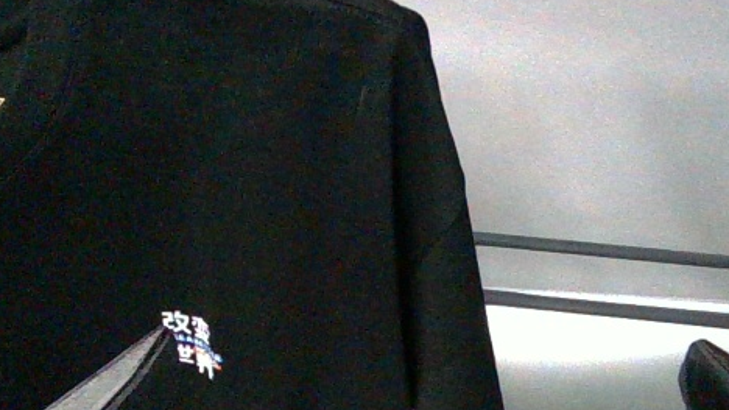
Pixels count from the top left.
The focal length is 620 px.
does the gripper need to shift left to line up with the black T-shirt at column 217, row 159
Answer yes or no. yes
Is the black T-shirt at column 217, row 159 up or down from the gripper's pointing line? down
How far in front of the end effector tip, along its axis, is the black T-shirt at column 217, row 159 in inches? 6.8 inches
